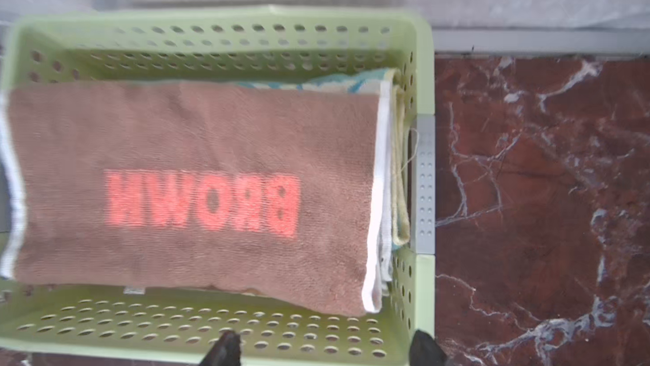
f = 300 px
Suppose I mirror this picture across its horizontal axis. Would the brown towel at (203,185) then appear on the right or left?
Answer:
left
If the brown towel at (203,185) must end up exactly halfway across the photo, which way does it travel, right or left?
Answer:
right
